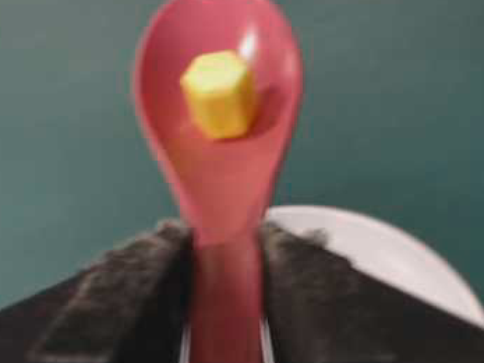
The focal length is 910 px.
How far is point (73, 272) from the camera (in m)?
0.438
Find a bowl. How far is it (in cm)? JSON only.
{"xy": [401, 260], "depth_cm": 35.9}
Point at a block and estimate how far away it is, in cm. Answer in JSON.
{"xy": [216, 95], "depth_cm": 18.8}
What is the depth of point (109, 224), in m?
0.451
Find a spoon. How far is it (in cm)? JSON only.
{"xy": [216, 137], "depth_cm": 19.7}
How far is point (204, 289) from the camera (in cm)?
14.0
